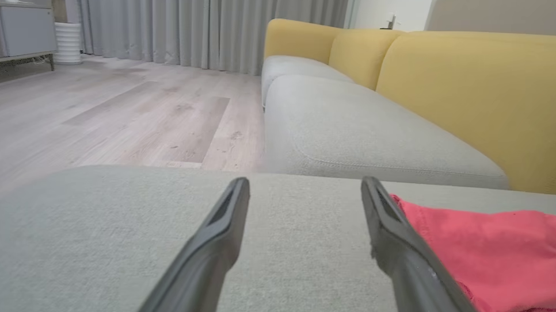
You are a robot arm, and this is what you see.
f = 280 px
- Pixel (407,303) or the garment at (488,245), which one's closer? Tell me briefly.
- Pixel (407,303), it seems.
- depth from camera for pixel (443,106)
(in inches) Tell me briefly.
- 38.1 inches, roughly.
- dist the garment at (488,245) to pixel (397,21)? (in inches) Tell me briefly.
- 87.1 inches or so.
